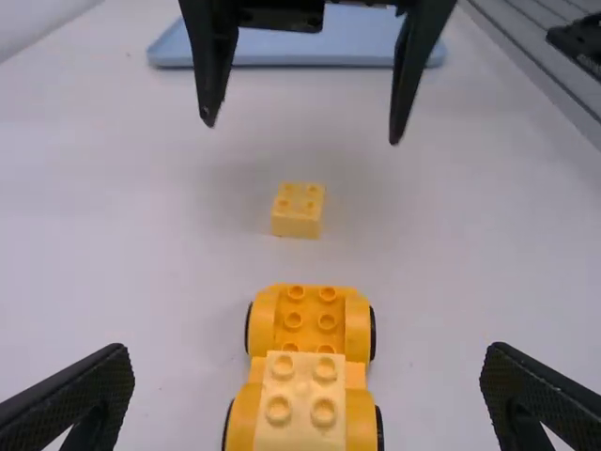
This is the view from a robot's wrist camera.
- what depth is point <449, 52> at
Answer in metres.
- 0.49 metres
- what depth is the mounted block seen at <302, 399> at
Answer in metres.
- 0.14 metres
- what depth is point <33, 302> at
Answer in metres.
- 0.21 metres
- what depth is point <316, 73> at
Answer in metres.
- 0.44 metres
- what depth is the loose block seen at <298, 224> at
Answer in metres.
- 0.24 metres
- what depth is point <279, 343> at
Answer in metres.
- 0.17 metres
